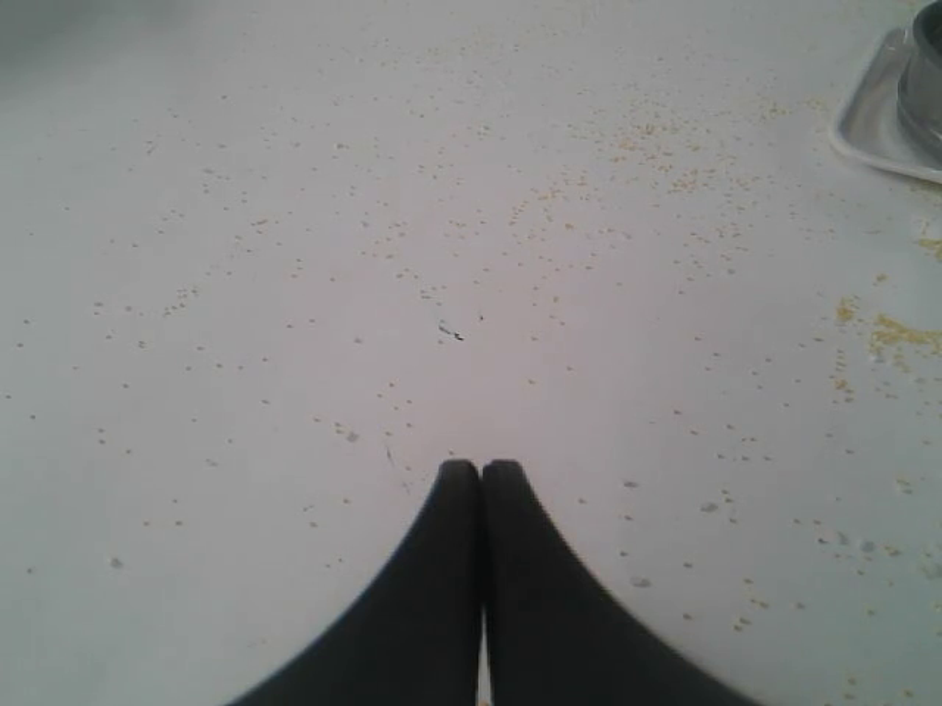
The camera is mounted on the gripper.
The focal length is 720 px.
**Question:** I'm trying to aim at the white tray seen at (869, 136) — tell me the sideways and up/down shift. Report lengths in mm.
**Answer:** 231 mm right, 23 mm up

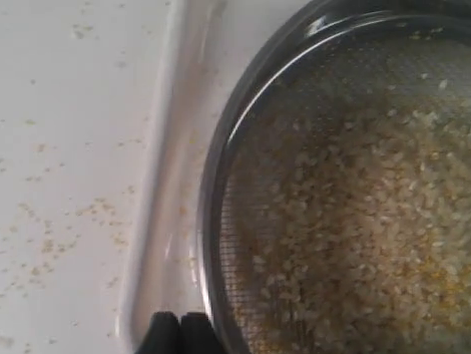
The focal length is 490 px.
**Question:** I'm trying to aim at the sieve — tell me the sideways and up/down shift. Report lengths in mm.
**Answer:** 75 mm right, 61 mm up

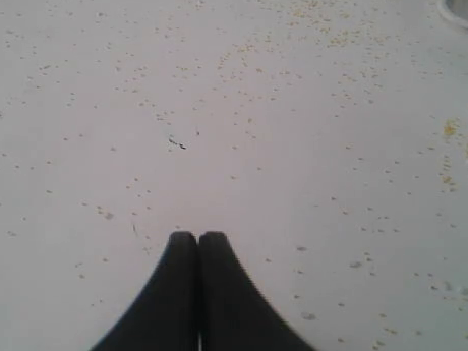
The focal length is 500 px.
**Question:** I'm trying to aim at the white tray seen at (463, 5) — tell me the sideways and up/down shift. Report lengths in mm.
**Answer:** 230 mm right, 24 mm up

